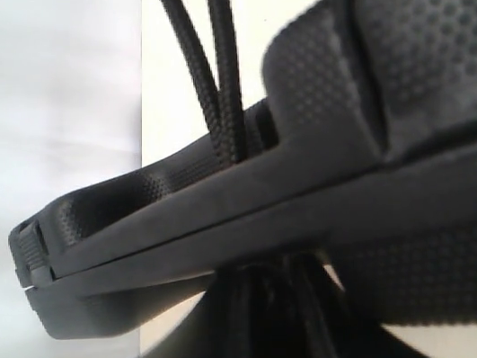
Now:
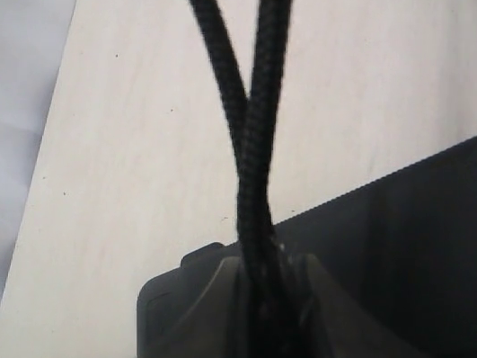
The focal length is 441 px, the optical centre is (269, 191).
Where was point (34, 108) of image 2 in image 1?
[133, 134]
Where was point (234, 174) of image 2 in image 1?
hidden
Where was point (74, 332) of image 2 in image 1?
hidden
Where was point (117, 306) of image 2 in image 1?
hidden
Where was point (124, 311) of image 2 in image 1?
hidden
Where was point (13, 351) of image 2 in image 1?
[162, 326]
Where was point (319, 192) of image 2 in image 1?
hidden
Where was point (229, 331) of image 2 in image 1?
on the gripper
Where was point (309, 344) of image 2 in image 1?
on the gripper
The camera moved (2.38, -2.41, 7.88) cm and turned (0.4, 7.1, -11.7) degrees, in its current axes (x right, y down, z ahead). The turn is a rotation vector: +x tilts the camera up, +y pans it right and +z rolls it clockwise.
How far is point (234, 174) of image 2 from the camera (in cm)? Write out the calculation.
Match in image 1: hidden, so can't triangulate
Depth by eye ≈ 29.2 cm
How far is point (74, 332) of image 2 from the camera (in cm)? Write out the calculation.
Match in image 1: hidden, so can't triangulate
Depth by eye ≈ 36.7 cm
